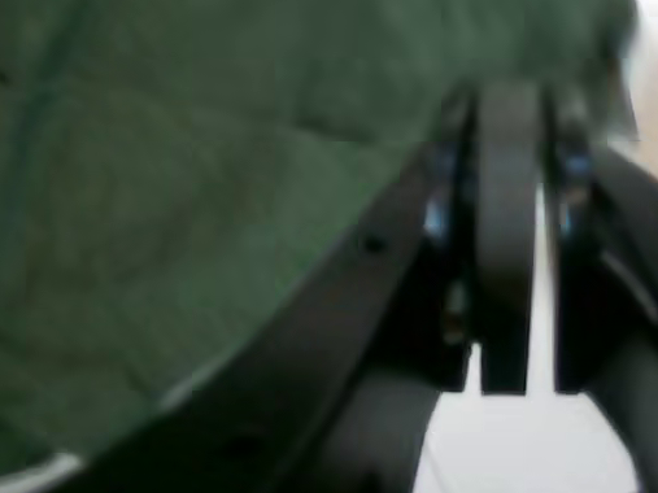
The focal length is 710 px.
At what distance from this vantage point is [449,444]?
0.238 meters

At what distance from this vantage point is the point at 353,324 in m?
0.073

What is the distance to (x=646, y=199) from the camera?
0.084 metres

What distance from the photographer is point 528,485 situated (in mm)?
222

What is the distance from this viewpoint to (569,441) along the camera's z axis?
0.209m

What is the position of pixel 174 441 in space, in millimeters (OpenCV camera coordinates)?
(-11, 15, 64)

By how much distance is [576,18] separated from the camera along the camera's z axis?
17.5 cm

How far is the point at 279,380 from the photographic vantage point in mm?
69

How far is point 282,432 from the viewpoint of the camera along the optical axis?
2.46 inches

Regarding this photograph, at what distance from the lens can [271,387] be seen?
68 millimetres
